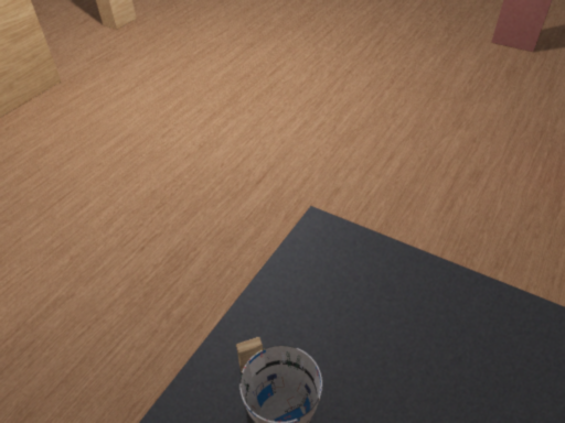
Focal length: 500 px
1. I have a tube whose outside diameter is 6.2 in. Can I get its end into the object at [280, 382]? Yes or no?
no
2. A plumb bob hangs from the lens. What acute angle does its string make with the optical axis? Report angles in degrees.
45
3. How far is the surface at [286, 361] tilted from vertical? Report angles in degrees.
8
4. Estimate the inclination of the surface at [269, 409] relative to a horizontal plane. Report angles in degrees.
0
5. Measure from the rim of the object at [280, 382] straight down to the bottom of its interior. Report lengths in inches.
3.9
